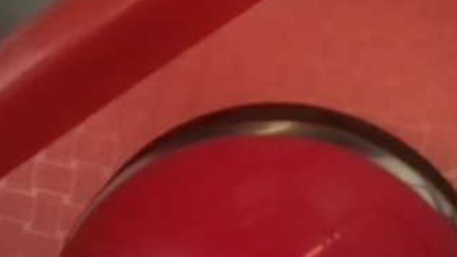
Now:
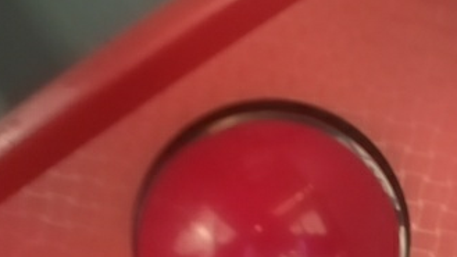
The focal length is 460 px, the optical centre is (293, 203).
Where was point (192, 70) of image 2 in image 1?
[169, 63]
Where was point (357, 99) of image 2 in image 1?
[407, 104]
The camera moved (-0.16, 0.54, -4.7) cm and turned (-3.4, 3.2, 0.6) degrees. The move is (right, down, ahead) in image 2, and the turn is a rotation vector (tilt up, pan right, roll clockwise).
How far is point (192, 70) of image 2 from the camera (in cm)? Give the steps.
In image 1: (169, 63)
Lens distortion: small
Without the rotation = (169, 63) rotated by (3.4, -3.2, -0.6) degrees = (136, 31)
Shift in x = 136 − 192 = -56 px
Pixels from centre = 136 − 293 = -157 px
Depth = (focal length × move right − pixels from centre × move ahead) / shift = (460 × (-0.16) − (-157) × (-4.7)) / (-56) = (-73.6 − 737.9) / (-56) = -811.5 / (-56) = 14.5 cm
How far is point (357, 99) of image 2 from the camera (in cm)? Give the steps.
In image 1: (407, 104)
Lens distortion: small
Without the rotation = (407, 104) rotated by (3.4, -3.2, -0.6) degrees = (380, 75)
Shift in y = 75 − 99 = -24 px
Pixels from centre = 75 − 203 = -128 px
Depth = (focal length × move down − pixels from centre × move ahead) / shift = (460 × 0.54 − (-128) × (-4.7)) / (-24) = (248.4 − 601.6) / (-24) = -353.2 / (-24) = 14.7 cm
